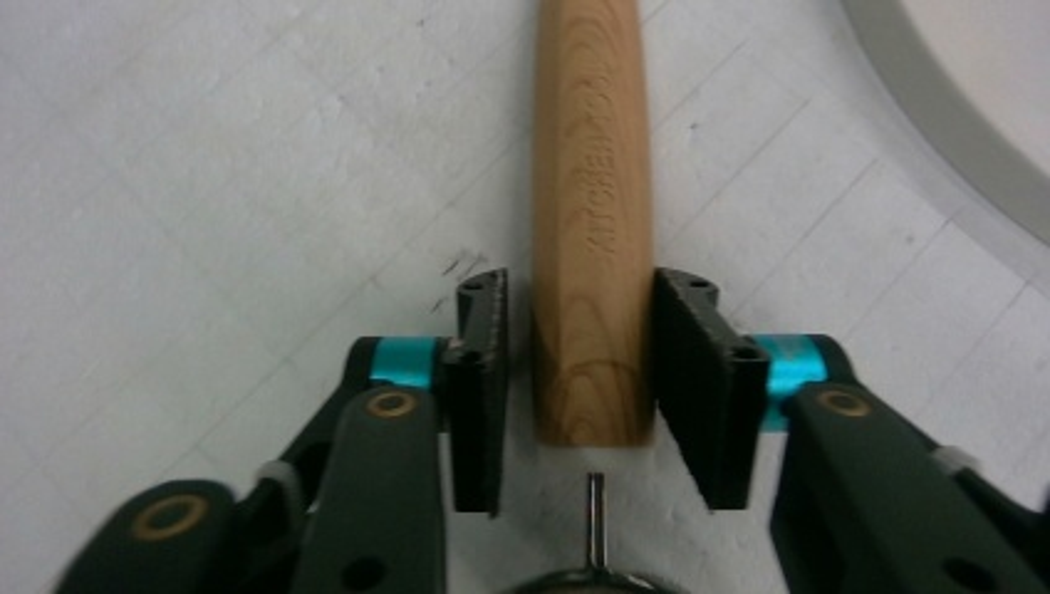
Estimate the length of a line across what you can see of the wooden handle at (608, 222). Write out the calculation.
Actual size ≈ 2.2 cm
Edges: (533, 222), (650, 222)
Size in pixels = 650 - 533 = 117 px
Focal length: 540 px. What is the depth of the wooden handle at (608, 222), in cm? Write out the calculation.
Distance = focal length · actual size / size in pixels = 540 · 2.2 / 117 = 10.2 cm
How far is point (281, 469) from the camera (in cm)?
6.4
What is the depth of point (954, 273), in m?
0.109
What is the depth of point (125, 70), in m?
0.122
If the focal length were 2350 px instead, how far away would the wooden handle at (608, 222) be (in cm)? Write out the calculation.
Distance = focal length · actual size / size in pixels = 2350 · 2.2 / 117 = 44.2 cm
